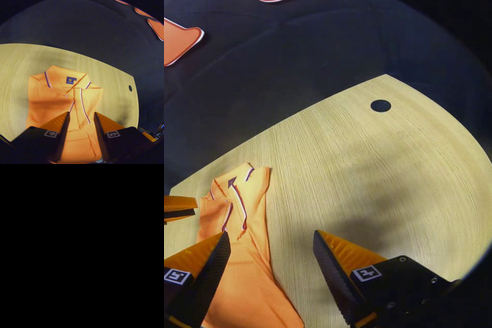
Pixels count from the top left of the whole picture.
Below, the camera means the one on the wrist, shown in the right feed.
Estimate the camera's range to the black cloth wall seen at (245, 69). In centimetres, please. 29.9 centimetres
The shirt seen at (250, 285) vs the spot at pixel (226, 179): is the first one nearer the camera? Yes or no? yes
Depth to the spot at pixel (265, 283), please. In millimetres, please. 209 millimetres
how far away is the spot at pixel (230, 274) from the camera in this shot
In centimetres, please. 22.6 centimetres
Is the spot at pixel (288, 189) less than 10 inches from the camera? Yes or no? no
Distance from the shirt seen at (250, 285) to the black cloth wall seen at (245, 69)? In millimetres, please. 537 millimetres
